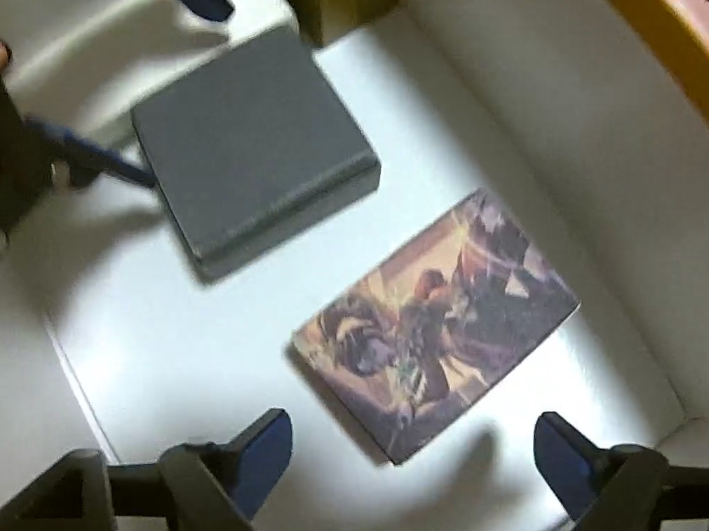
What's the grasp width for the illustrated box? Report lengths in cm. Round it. 6 centimetres
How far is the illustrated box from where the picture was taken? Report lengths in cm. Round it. 17 centimetres
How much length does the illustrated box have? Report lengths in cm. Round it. 9 centimetres
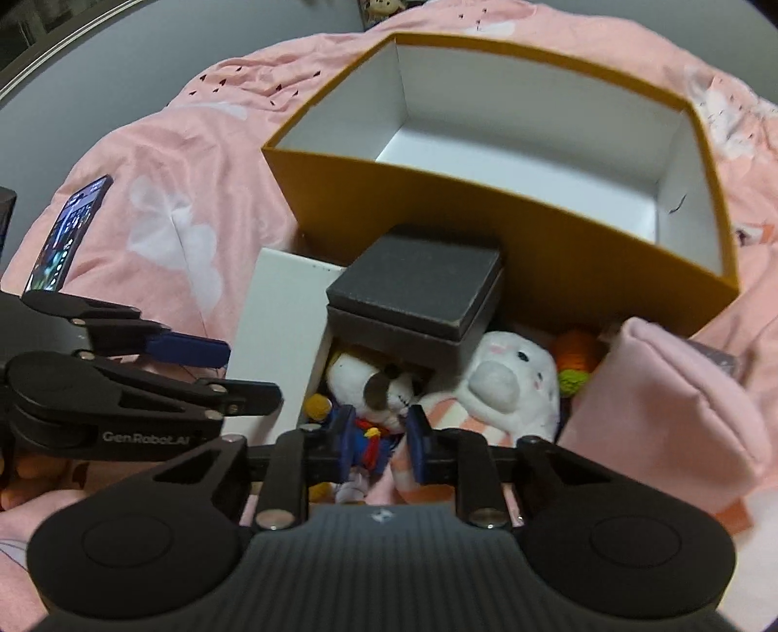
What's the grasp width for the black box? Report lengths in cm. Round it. 8 centimetres
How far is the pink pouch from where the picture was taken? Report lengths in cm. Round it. 10 centimetres
